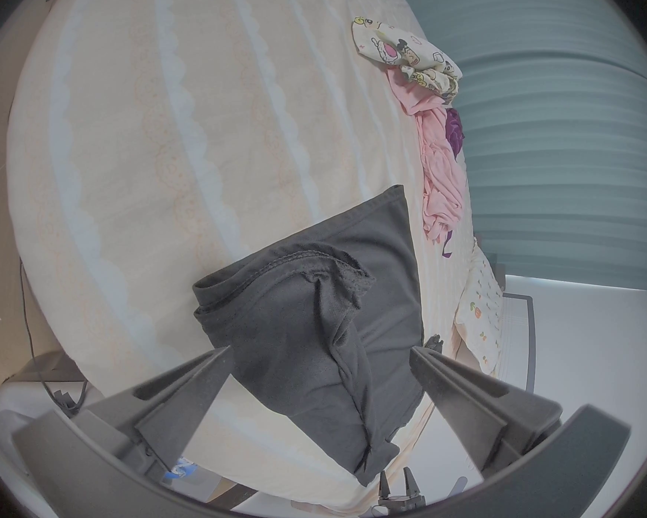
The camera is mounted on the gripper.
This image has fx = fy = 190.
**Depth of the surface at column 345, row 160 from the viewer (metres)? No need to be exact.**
0.18 m

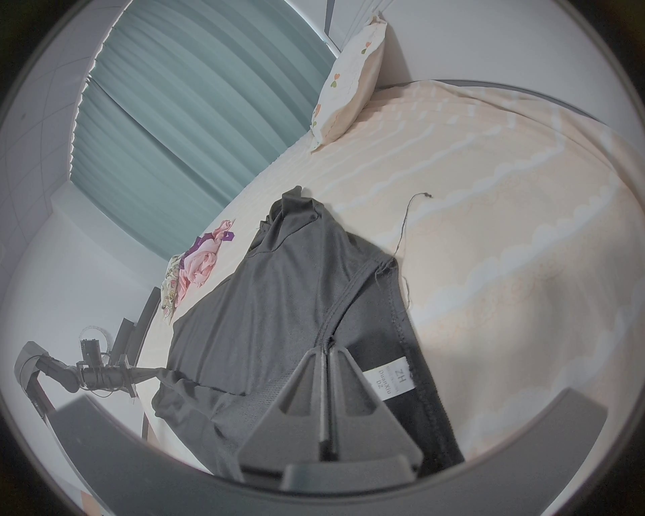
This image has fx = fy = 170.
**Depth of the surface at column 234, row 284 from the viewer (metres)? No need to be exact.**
0.27 m

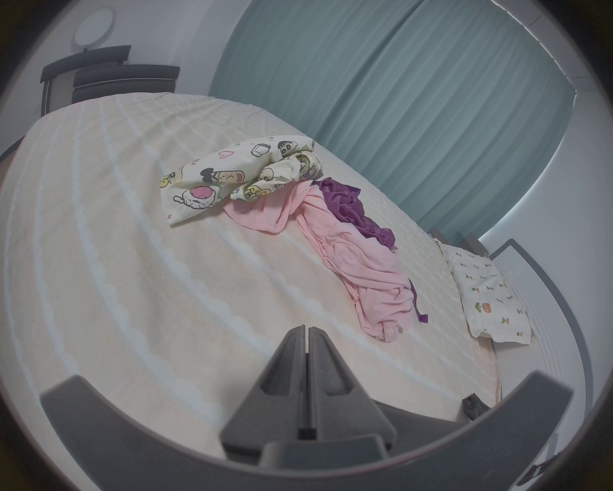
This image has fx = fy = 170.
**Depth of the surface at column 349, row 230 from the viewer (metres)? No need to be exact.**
0.26 m

